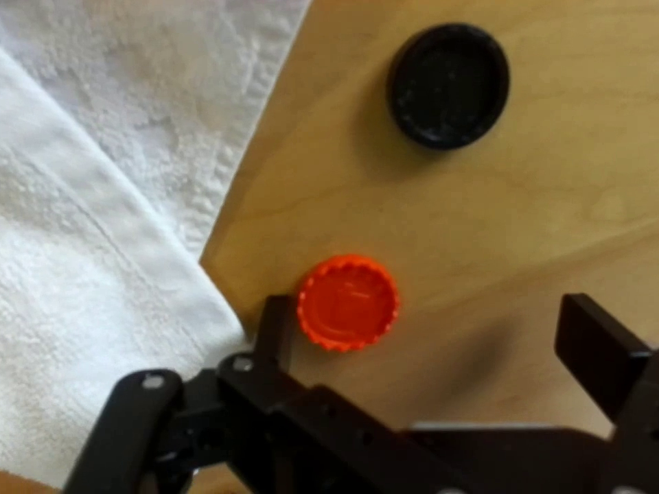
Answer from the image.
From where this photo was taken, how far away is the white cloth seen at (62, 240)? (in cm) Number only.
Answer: 12.7
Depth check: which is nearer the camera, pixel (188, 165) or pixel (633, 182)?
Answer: pixel (188, 165)
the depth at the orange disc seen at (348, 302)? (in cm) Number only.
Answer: 15.3
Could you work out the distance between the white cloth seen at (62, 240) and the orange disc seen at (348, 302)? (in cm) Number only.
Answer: 7.9
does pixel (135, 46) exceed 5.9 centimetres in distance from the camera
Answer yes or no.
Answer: yes
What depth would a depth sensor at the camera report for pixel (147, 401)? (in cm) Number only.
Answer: 10.1
